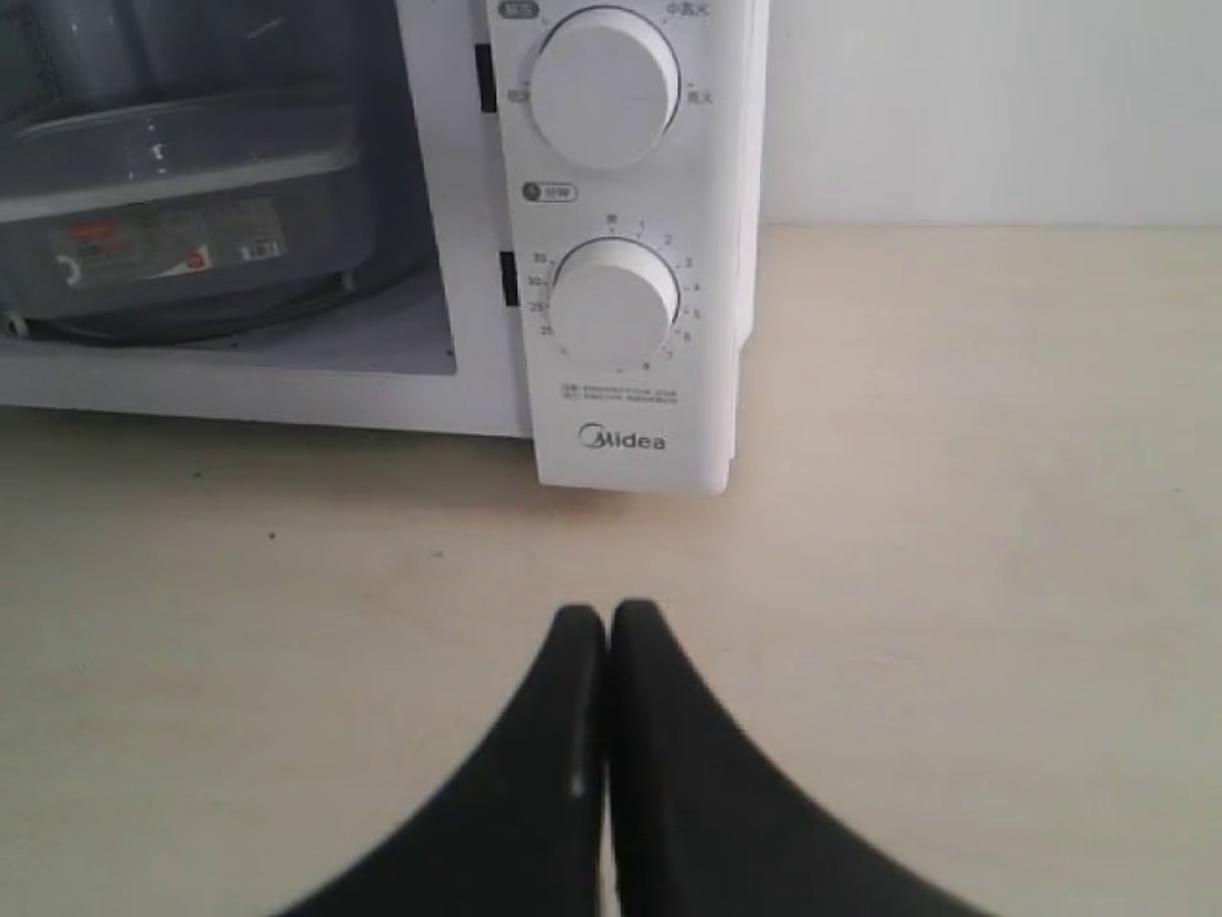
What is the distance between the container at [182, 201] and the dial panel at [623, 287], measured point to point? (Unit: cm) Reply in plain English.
Approximately 23.2 centimetres.

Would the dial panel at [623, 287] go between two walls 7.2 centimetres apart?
yes

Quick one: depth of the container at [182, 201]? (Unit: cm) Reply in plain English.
I'd say 43.1 centimetres.

